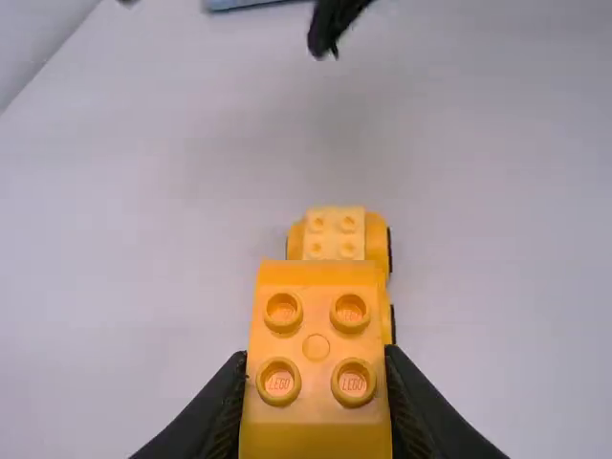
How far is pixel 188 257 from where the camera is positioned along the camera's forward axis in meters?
0.256

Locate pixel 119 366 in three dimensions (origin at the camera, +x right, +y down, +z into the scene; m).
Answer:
(-0.116, 0.079, 0.219)

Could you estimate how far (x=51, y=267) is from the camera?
27.3 centimetres

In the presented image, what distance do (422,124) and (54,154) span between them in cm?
34.0

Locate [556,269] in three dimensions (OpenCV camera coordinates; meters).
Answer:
(0.135, 0.020, 0.207)

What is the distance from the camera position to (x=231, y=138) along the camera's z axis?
1.055 ft

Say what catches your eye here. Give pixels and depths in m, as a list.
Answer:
- matching four-stud block [316, 368]: 0.083 m

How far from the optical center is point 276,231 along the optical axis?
256 mm

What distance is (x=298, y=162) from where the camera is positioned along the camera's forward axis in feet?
0.951

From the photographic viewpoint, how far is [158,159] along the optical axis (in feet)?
1.059

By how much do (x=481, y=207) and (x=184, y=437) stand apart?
22.7 cm

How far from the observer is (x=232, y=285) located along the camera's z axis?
23.7 cm

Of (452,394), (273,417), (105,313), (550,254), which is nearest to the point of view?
(273,417)

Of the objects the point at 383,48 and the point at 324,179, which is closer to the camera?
the point at 324,179

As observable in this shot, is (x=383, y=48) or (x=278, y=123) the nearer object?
(x=278, y=123)

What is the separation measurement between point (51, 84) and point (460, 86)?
0.456 meters

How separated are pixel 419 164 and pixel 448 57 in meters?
0.135

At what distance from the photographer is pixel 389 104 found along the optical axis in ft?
1.016
